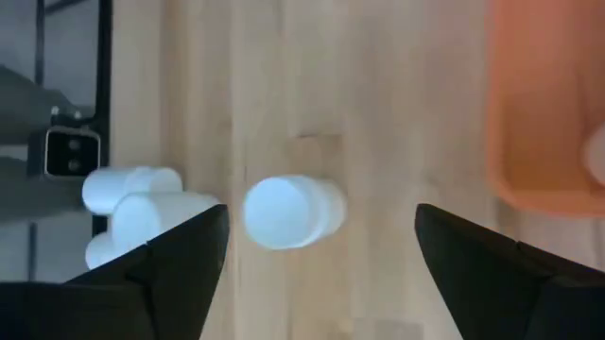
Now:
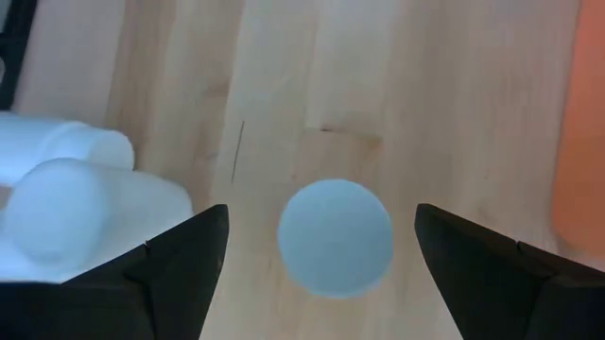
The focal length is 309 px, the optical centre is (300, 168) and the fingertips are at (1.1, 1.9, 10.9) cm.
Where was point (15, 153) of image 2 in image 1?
[112, 194]
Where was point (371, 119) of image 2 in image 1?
[333, 121]
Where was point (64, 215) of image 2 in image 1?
[140, 226]
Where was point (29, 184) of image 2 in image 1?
[119, 212]
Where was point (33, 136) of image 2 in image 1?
[117, 181]
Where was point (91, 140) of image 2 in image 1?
[151, 177]
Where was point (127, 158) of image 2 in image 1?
[176, 184]
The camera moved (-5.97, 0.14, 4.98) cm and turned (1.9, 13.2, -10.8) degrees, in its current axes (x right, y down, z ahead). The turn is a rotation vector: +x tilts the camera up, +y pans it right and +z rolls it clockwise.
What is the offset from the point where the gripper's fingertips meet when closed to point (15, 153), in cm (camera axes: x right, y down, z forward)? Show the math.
Same point in image 1: (112, 194)
Lens distortion: small
Without the rotation = (112, 194) rotated by (-1.9, -13.2, 10.8) degrees = (-7, 160)
Parallax in x = -7 - 15 = -22 px
Pixels from centre = -7 - 300 = -307 px
Depth = (focal length * move right - pixels from centre * move ahead) / parallax = (309 * (-5.97) - (-307) * 4.98) / (-22) = (-1844.73 - (-1528.86)) / (-22) = -315.87 / (-22) = 14.4 cm
Right of the camera ≈ -13.5 cm
Down from the camera ≈ -0.7 cm
Offset = (right, down, depth) - fingertips = (-13.5, -0.7, 14.4) - (1.1, 1.9, 10.9) = (-14.6, -2.6, 3.5) cm
Between the fingers? no
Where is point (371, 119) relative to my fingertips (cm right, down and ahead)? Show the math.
Same point in image 1: (333, 121)
Lens distortion: small
Without the rotation = (333, 121) rotated by (-1.9, -13.2, 10.8) degrees = (269, 132)
Parallax in x = 269 - 371 = -102 px
Pixels from centre = 269 - 300 = -31 px
Depth = (focal length * move right - pixels from centre * move ahead) / parallax = (309 * (-5.97) - (-31) * 4.98) / (-102) = (-1844.73 - (-154.38)) / (-102) = -1690.35 / (-102) = 16.6 cm
Right of the camera = (x - centre x) * depth / focal length = (371 - 300) * 16.6 / 309 = 3.8 cm
Down from the camera = (y - centre y) * depth / focal length = (119 - 168) * 16.6 / 309 = -2.6 cm
Offset = (right, down, depth) - fingertips = (3.8, -2.6, 16.6) - (1.1, 1.9, 10.9) = (2.7, -4.5, 5.7) cm
Between the fingers? no
